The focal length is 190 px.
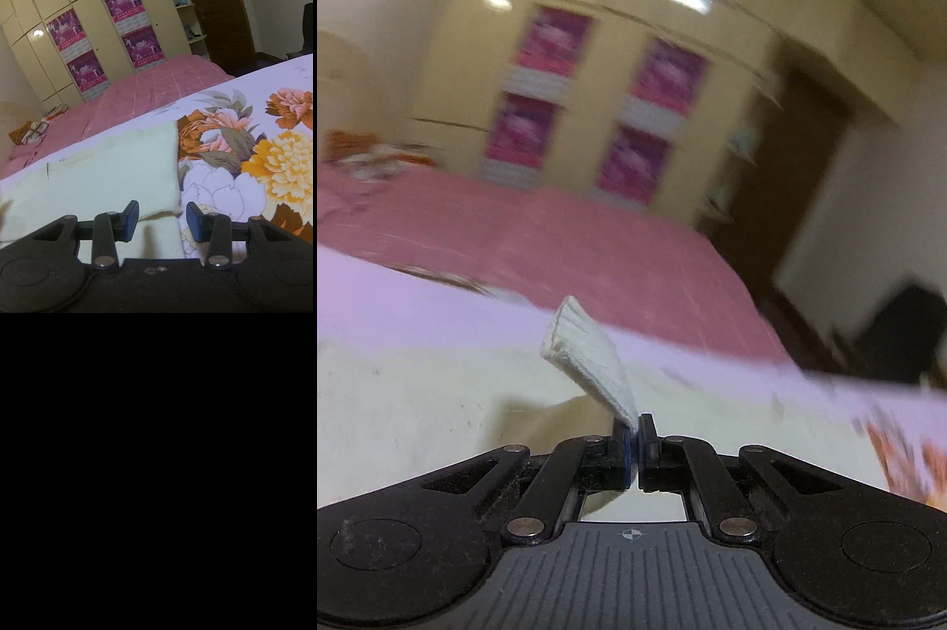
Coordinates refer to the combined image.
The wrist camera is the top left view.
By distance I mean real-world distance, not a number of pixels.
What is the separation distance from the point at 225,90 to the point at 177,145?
0.157 meters

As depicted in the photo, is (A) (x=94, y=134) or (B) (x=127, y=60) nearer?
(A) (x=94, y=134)

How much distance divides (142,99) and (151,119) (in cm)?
85.0

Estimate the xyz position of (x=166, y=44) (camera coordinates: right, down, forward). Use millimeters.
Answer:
(106, -1283, 1964)

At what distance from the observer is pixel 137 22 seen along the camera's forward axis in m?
1.755

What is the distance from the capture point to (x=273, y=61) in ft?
7.219

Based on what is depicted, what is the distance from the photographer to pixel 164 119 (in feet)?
1.039

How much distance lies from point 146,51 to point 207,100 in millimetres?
2022

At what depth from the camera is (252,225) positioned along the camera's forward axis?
7.8 centimetres

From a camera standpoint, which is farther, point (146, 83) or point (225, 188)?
point (146, 83)

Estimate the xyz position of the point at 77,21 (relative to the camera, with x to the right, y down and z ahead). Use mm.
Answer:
(-889, -1492, 1629)

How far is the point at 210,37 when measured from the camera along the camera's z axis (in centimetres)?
228.2

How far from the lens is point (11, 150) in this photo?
1437 mm

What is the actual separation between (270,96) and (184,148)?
162 mm

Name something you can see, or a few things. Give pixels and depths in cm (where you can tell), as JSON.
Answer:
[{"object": "floral bedspread", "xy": [298, 165], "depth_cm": 15.6}, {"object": "dark door", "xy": [220, 22], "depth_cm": 214.8}, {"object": "cream knitted garment", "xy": [105, 175]}, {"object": "pink cover", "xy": [142, 92], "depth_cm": 123.0}]

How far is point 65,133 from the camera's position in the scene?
1.353 meters

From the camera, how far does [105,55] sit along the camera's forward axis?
1.952 meters

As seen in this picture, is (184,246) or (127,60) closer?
(184,246)
